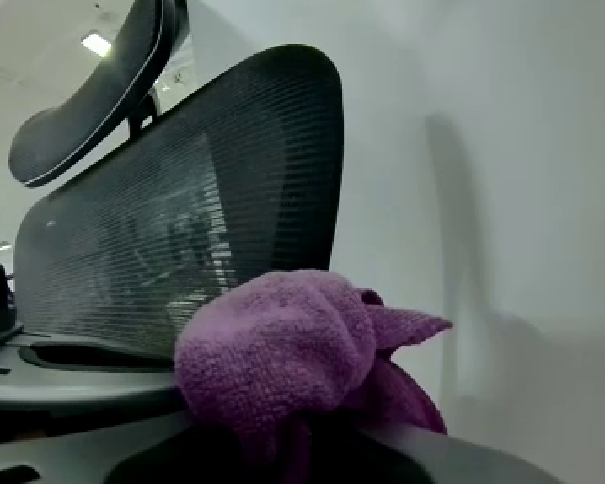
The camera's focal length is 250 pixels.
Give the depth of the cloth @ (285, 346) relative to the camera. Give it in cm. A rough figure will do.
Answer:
About 8 centimeters from the camera.
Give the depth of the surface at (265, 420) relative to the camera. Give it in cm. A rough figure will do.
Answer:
About 7 centimeters from the camera.
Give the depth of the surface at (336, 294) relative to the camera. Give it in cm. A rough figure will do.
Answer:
About 9 centimeters from the camera.
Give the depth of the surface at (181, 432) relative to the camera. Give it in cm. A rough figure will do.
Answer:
About 6 centimeters from the camera.
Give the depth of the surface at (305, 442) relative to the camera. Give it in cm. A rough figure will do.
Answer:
About 7 centimeters from the camera.
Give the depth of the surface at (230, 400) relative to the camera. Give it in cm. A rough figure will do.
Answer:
About 7 centimeters from the camera.
